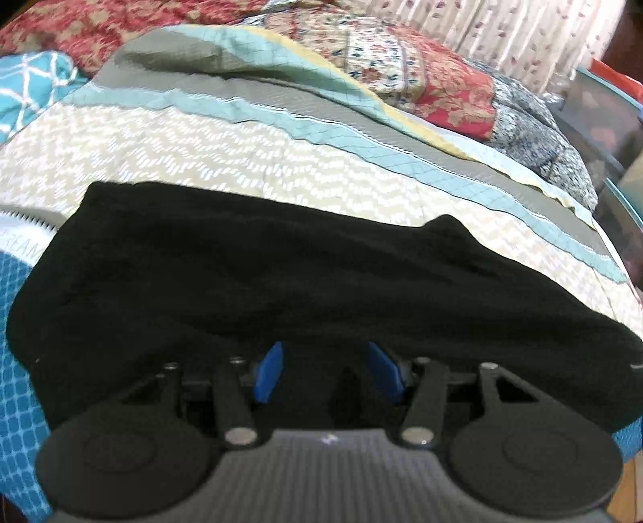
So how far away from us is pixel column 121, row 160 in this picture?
Looks like 252 millimeters.
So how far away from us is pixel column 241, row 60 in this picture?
Looks like 456 millimeters.
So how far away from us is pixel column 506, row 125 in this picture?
Looks like 589 millimeters.
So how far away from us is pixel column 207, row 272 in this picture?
Looks like 179 millimeters.
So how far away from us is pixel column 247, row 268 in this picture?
Looks like 188 millimeters.
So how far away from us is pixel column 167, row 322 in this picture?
Looks like 147 millimeters.
